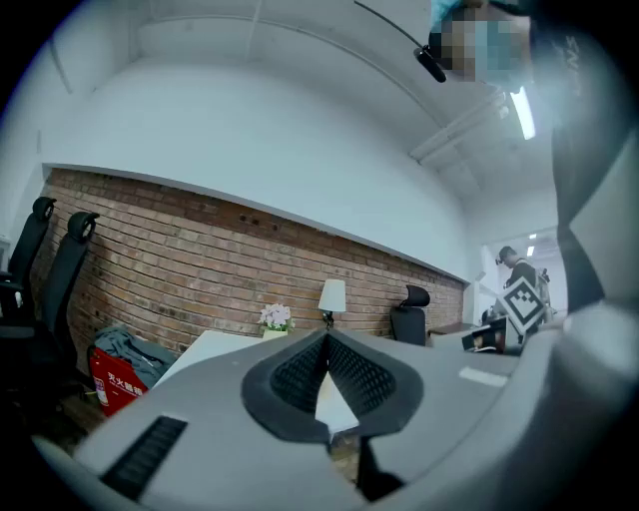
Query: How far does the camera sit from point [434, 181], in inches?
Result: Approximately 66.1 in.
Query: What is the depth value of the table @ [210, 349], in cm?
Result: The table @ [210, 349] sits about 45.3 cm away.
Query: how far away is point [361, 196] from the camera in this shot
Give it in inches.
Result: 40.0 in from the camera.
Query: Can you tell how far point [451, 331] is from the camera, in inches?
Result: Estimated at 48.8 in.
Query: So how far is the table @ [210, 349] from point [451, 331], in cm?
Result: My estimate is 208.2 cm.
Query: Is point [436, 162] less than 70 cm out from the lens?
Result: No.
